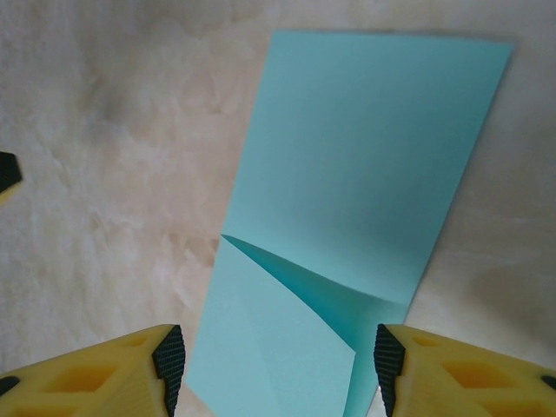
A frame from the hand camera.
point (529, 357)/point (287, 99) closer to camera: point (529, 357)
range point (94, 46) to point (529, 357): 0.308 m
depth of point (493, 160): 0.103 m
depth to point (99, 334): 0.253 m
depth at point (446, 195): 0.111 m
